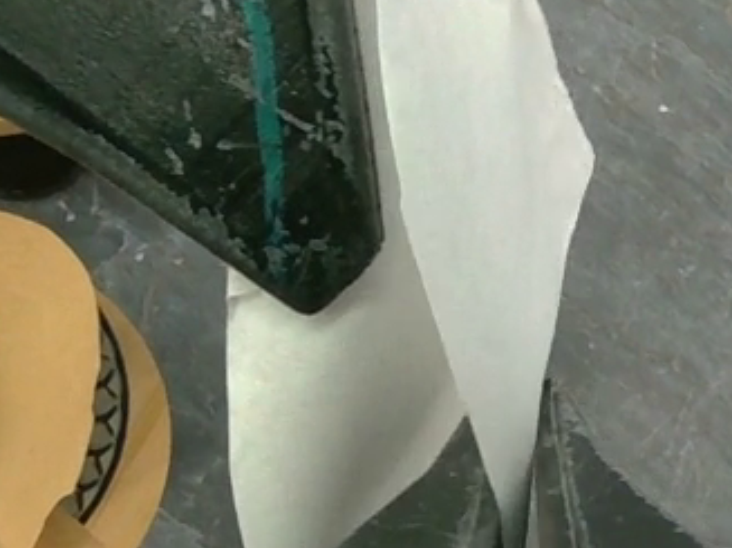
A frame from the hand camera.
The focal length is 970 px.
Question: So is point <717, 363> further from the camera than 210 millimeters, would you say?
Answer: Yes

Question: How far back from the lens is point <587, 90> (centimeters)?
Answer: 51.1 centimeters

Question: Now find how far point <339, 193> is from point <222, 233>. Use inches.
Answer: 0.5 inches

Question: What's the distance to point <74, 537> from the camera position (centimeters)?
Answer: 22.1 centimeters

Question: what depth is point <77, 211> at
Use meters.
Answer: 0.427 meters

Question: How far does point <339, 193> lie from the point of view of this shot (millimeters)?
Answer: 107 millimeters

